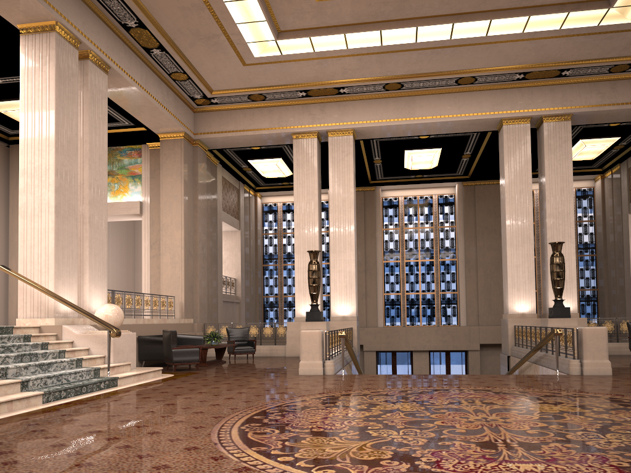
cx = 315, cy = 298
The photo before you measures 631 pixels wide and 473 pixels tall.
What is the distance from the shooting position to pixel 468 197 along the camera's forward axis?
21.3 meters

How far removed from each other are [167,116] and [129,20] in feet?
10.0

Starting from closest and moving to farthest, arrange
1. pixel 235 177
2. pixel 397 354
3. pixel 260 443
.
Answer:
pixel 260 443
pixel 235 177
pixel 397 354

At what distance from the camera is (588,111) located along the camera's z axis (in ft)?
46.5

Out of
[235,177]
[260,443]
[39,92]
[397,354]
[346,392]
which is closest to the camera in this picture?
[260,443]

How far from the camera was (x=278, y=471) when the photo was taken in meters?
3.57

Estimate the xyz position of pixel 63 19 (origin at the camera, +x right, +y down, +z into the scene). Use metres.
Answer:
(-4.51, -4.99, 9.69)

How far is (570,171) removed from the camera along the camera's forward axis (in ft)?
47.0

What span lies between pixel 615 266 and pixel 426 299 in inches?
271

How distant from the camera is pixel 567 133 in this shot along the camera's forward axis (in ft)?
47.2

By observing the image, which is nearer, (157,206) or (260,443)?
(260,443)

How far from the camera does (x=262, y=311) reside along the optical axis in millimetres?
22977

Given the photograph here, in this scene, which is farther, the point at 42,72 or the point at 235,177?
the point at 235,177

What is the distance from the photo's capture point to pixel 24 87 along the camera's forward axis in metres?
9.70

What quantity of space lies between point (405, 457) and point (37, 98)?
930cm

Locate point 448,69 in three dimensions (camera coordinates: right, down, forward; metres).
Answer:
(3.37, -5.83, 13.77)

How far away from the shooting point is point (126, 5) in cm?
1066

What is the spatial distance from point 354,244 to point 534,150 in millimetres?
7148

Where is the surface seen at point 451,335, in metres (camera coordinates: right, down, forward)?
(5.24, 1.40, 20.84)

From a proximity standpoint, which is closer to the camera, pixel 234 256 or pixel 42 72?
pixel 42 72

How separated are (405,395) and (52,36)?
8709mm

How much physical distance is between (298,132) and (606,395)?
11.3 m

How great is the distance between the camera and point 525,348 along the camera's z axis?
510 inches
